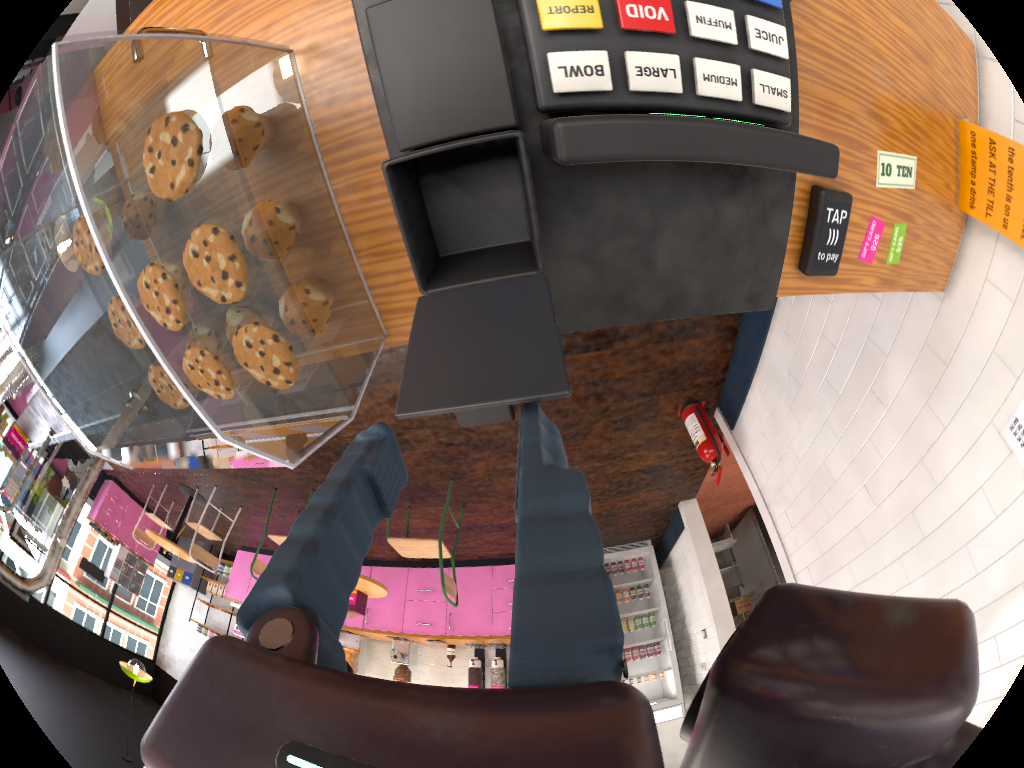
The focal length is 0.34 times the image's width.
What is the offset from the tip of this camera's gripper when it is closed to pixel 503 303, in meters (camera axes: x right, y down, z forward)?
(-0.012, -0.077, 0.021)

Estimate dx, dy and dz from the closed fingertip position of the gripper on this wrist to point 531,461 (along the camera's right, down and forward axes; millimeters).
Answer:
(1, 1, -66)

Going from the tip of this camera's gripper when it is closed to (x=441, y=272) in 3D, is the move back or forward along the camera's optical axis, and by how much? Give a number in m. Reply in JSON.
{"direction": "forward", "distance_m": 0.068}

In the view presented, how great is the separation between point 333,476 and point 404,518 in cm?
298.1

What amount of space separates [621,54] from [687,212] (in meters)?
0.151

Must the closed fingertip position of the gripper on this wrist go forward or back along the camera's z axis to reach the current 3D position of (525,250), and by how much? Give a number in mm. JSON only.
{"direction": "forward", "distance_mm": 74}

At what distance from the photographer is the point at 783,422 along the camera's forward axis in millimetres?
1283

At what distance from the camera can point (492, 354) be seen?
7.37 inches

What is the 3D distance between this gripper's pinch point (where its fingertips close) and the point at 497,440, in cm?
192.0

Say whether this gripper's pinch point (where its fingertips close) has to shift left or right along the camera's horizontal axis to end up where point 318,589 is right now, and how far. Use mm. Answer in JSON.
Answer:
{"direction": "left", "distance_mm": 67}

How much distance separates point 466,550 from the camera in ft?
10.663

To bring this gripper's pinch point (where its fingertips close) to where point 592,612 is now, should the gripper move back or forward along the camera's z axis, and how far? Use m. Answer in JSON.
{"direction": "back", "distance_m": 0.133}

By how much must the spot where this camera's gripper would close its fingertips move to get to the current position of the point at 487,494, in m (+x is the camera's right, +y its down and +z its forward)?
(-0.187, 0.786, 2.309)

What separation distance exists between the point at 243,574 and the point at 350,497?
548.2cm

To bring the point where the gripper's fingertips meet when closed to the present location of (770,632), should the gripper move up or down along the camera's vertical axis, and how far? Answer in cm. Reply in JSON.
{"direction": "down", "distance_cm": 2.3}

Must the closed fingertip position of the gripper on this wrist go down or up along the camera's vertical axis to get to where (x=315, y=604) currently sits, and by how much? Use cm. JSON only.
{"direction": "down", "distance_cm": 4.0}

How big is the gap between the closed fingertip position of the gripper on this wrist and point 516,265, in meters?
0.125

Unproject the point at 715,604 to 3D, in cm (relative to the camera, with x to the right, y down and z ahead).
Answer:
(157.2, 170.3, 202.6)

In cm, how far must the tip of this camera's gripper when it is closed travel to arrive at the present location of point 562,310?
17.7

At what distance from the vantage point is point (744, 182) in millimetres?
238
